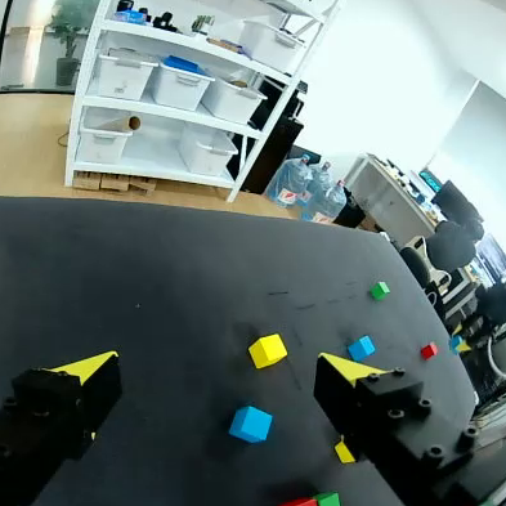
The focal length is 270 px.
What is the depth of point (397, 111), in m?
2.02
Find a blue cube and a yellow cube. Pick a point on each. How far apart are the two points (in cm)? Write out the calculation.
Blue cube: at (251, 422), depth ≈ 23.1 cm
Yellow cube: at (269, 349), depth ≈ 30.2 cm
Gap in the image plane ≈ 6.2 cm
Depth gap = 30.2 - 23.1 = 7.1 cm
Distance = √(gap in the image plane² + depth gap²) = √(6.2² + 7.1²) = 9.4 cm
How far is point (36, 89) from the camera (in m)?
2.08
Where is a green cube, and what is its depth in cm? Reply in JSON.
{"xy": [380, 290], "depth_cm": 51.6}
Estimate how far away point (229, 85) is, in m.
1.24
